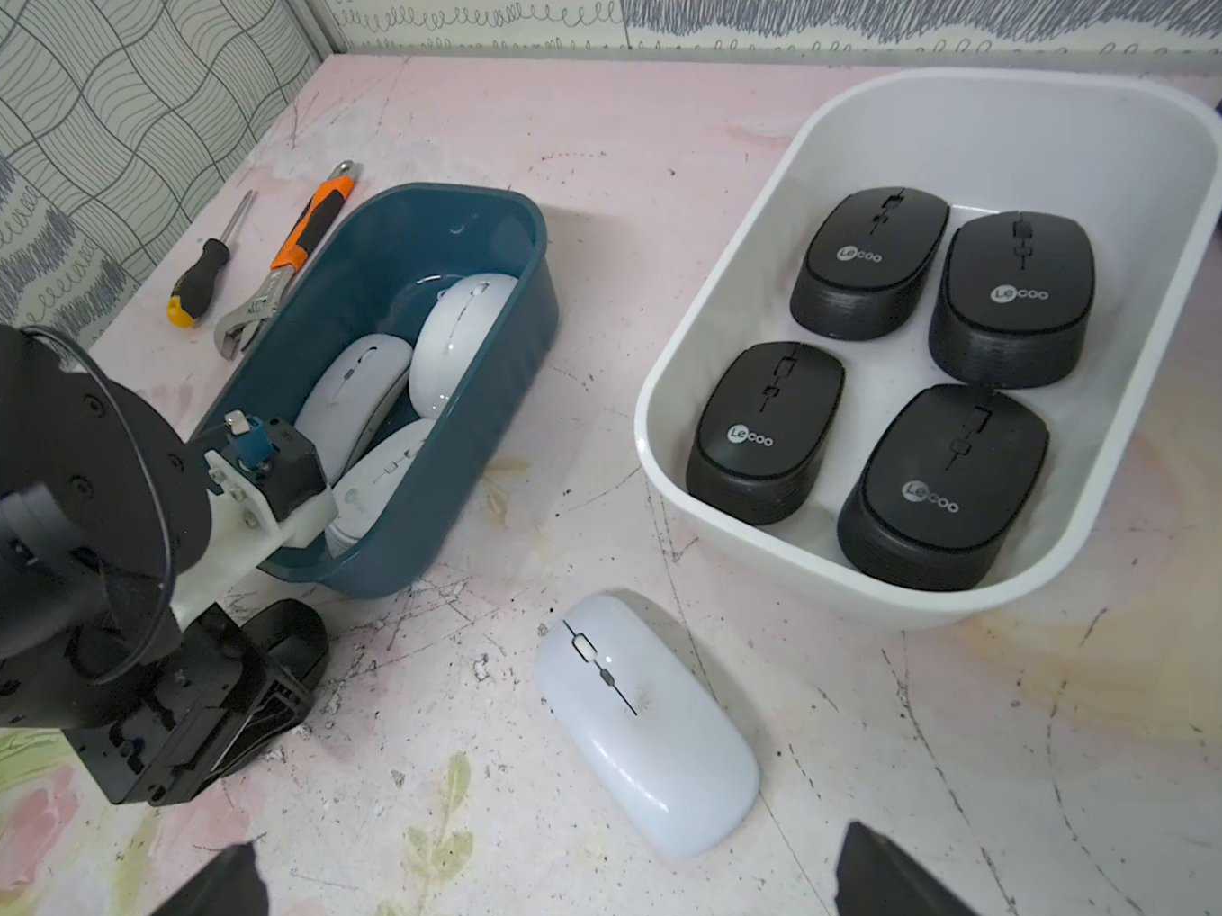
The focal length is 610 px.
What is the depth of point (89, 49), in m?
0.545
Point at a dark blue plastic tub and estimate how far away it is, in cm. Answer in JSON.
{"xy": [432, 234], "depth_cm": 40.8}
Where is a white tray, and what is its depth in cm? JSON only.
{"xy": [1104, 151], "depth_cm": 26.9}
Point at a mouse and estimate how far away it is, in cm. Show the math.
Pixel: (666, 751)
Edge pixels: (592, 767), (698, 683)
Size in the image = √((698 − 592)² + (767 − 683)²) = 135 px
Physical size ≈ 5.6 cm
Depth = focal length × physical size ÷ size in the image = 610 × 5.6 ÷ 135 = 25.3 cm
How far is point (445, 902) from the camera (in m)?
0.272
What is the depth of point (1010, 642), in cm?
24.2
